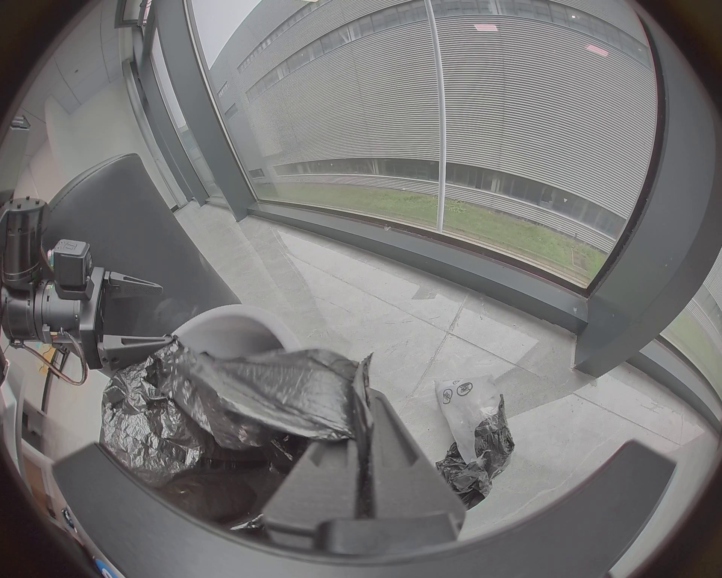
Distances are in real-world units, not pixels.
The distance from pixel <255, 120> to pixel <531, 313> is 104.3 centimeters.
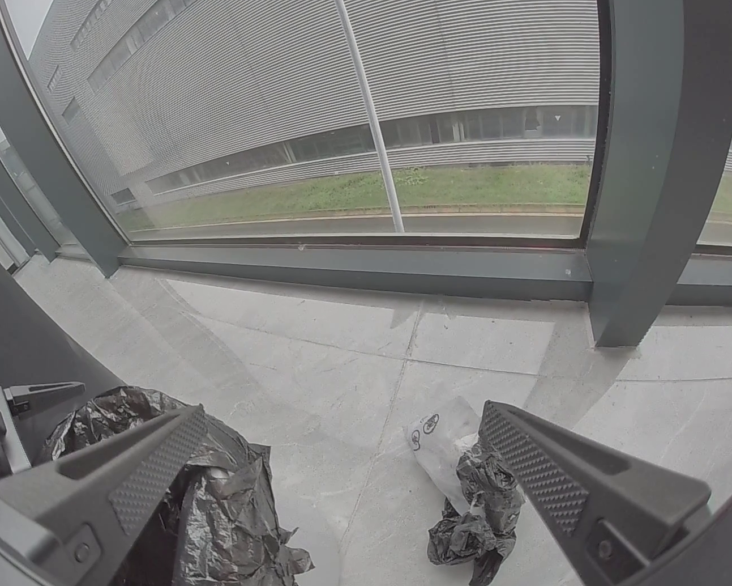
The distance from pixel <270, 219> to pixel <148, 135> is 37.8 centimeters.
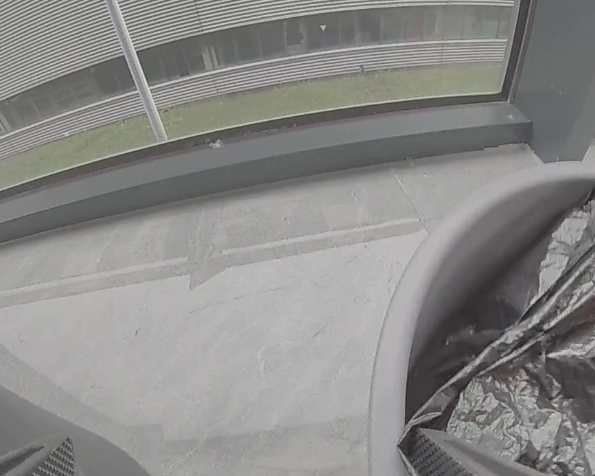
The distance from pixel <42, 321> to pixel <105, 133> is 30.0 centimeters.
